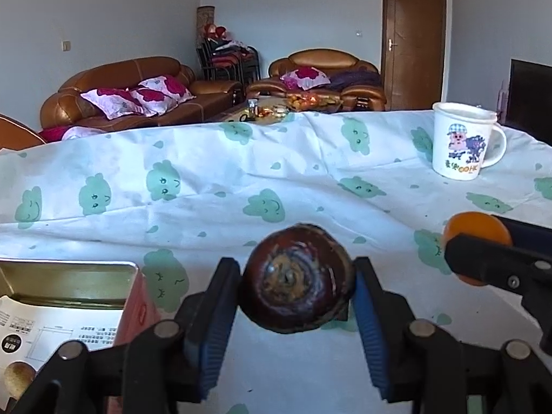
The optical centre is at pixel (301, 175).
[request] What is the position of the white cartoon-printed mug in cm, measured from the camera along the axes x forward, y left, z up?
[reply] (40.3, -24.0, 5.7)
